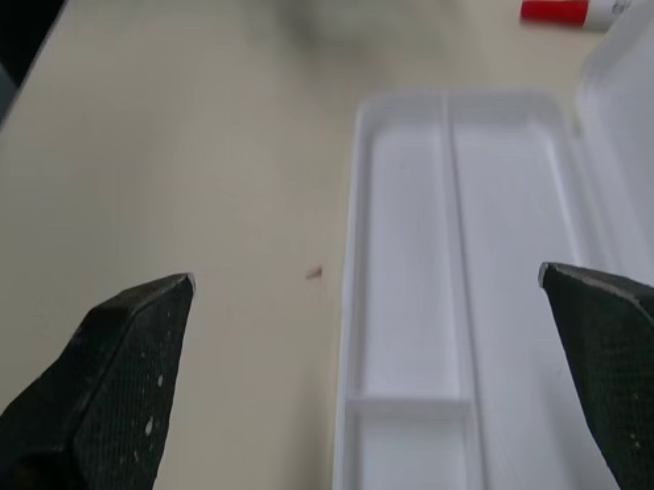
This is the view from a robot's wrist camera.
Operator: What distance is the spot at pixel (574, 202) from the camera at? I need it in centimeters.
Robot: Somewhere near 19.4 cm.
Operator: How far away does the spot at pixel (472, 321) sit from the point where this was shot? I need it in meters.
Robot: I'd estimate 0.172 m.
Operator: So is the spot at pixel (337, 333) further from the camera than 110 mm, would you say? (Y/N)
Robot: Y
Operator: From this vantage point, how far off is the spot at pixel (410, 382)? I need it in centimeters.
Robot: Maybe 16.3 cm.
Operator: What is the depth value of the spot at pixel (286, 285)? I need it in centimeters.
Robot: Close to 18.4 cm.
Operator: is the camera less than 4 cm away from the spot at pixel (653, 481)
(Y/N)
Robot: N
